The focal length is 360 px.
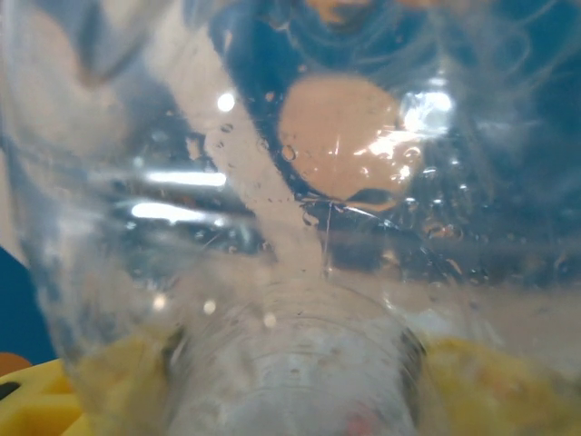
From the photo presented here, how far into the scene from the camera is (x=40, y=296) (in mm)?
619
